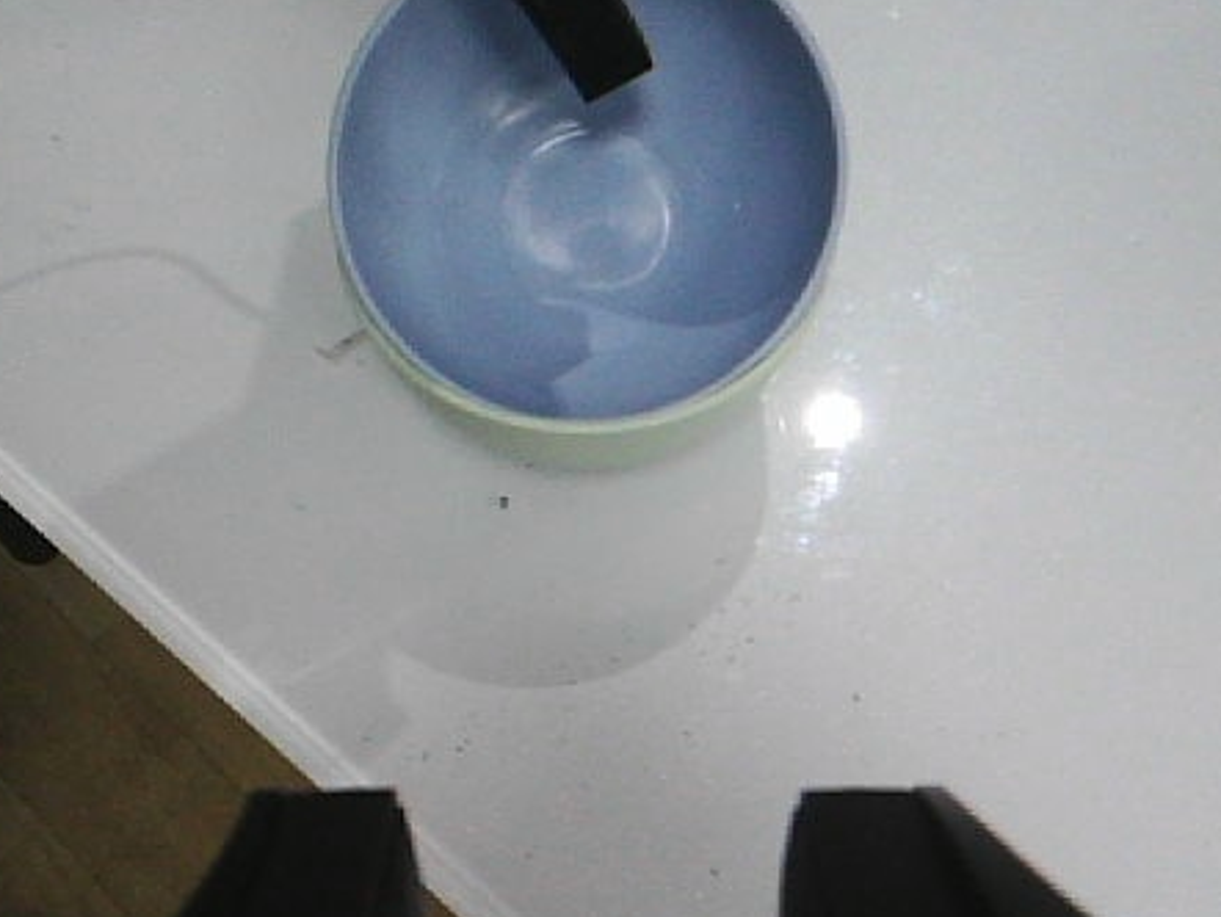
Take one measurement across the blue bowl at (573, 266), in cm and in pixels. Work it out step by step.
Physical span ≈ 13.3 cm
Edges: (345, 269), (832, 97)
Span in the image = √((832 - 345)² + (269 - 97)²) = 516 px
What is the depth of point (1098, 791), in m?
0.352
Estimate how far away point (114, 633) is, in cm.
114.8
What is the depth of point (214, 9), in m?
0.482
